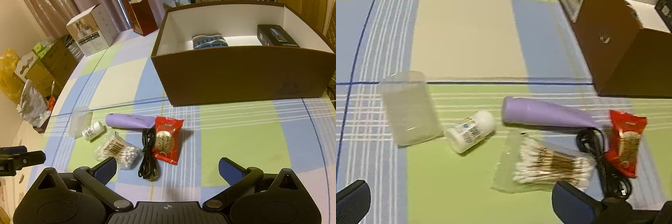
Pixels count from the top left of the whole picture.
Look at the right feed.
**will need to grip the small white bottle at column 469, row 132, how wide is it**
Approximately 2.7 centimeters.

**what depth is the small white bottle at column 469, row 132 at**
Approximately 28.4 centimeters.

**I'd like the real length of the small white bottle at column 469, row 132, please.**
Around 5.3 centimeters long.

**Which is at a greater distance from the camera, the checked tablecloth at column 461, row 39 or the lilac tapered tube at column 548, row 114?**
The checked tablecloth, it's more distant.

